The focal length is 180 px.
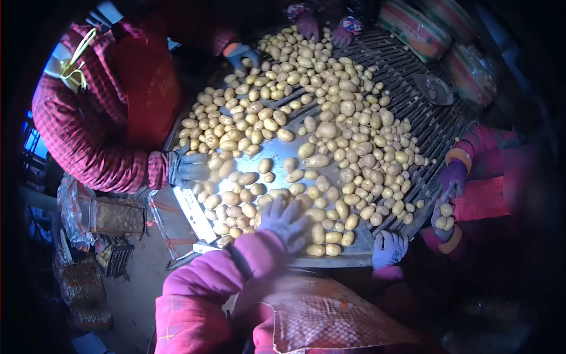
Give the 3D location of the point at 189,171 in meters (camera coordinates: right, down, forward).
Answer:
(-0.305, -0.044, 0.460)

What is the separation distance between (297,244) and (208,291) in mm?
226

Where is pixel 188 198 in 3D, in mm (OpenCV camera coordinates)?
(-316, 34, 475)

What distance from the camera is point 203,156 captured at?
1.511 feet

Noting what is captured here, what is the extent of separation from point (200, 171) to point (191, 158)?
0.158ft

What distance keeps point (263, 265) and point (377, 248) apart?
12.46 inches

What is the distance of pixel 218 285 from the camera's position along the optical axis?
25.6 cm

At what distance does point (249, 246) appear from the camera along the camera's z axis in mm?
319

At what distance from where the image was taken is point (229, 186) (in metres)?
0.497

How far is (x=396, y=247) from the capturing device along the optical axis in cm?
42.6

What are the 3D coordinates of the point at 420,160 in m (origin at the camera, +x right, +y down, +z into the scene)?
(0.456, -0.095, 0.542)

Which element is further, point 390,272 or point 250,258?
point 390,272

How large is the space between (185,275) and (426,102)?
106.4 cm

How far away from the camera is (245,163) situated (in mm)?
525

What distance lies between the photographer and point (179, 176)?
446 mm

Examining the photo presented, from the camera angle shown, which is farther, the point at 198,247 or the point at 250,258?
the point at 198,247

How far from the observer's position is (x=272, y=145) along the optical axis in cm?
53.5

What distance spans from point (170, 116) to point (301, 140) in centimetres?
44.1

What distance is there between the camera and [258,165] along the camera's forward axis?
516mm

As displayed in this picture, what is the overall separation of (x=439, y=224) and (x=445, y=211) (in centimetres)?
5.0

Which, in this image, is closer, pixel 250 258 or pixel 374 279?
pixel 250 258

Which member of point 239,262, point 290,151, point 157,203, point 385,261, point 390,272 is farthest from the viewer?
point 157,203

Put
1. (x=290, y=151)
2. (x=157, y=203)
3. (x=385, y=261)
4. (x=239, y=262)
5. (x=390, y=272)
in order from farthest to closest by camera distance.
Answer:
(x=157, y=203) > (x=290, y=151) > (x=385, y=261) > (x=390, y=272) > (x=239, y=262)
